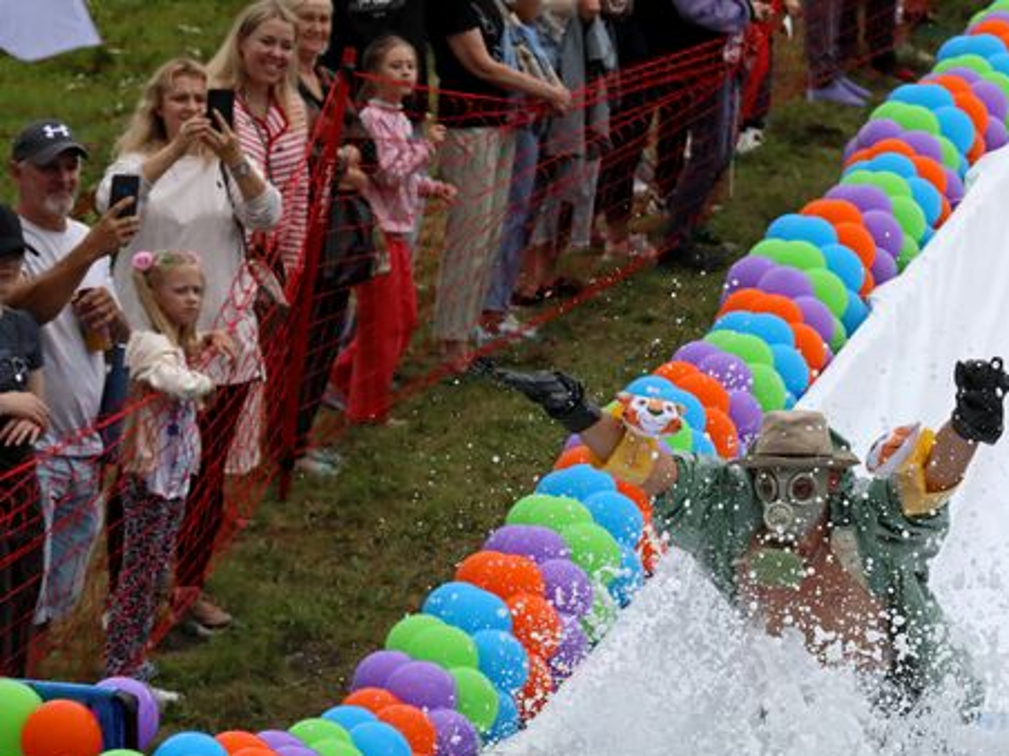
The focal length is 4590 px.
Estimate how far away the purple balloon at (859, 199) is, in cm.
1707.2
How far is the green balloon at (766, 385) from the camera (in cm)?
1458.1
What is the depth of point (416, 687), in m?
11.512
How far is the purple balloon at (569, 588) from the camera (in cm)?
1249.6
